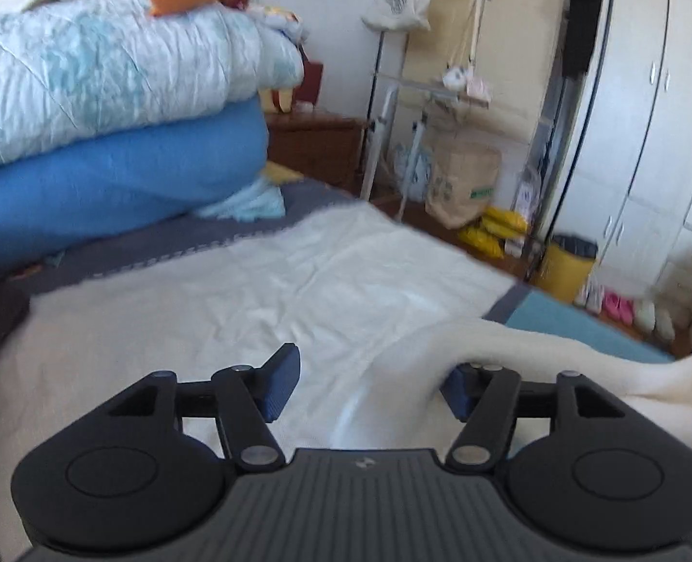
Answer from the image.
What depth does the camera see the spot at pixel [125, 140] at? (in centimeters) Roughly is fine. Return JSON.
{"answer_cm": 36}
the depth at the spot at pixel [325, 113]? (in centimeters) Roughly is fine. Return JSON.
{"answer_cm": 113}
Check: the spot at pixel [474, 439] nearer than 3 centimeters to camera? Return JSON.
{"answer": false}
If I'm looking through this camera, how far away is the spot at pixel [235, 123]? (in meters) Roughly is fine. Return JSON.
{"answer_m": 0.46}
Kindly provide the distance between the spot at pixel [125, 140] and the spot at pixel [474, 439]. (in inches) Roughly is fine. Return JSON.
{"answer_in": 18}
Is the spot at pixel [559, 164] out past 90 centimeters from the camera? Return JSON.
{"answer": true}
